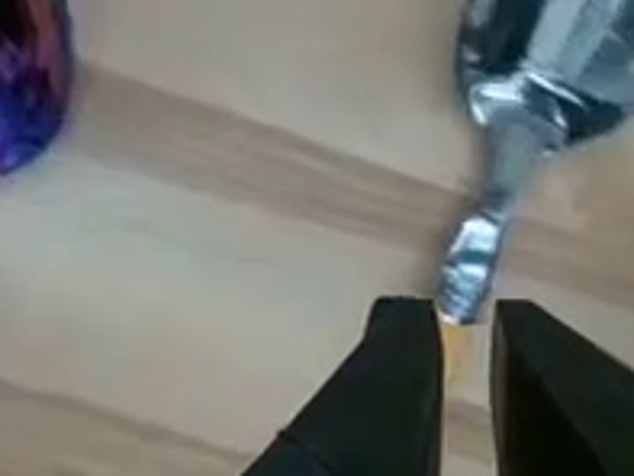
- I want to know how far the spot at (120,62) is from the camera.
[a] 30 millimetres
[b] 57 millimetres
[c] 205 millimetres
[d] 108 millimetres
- [c]
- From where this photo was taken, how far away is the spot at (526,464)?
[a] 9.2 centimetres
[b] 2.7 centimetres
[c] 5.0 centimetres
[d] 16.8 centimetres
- [a]
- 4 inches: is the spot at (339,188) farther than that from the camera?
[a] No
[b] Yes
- [b]
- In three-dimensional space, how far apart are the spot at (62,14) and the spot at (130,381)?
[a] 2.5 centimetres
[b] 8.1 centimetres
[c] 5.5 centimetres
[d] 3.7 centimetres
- [b]
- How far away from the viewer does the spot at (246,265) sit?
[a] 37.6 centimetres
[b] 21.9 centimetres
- [b]
